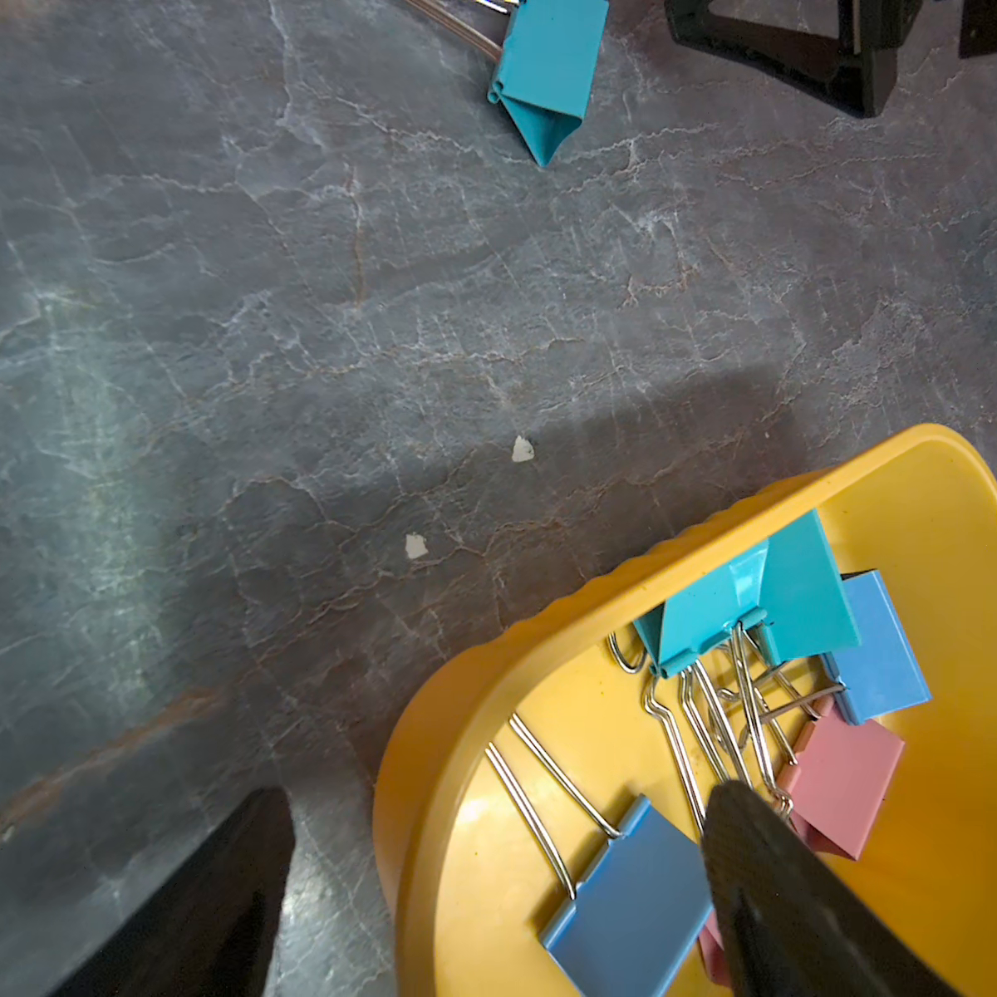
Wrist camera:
in-plane offset from the gripper's centerline to the blue clip near [634, 898] (mm; count left and up as positive) = [-40, -88]
approach-axis distance from fingertips to the blue clip near [634, 898] (mm) = 35
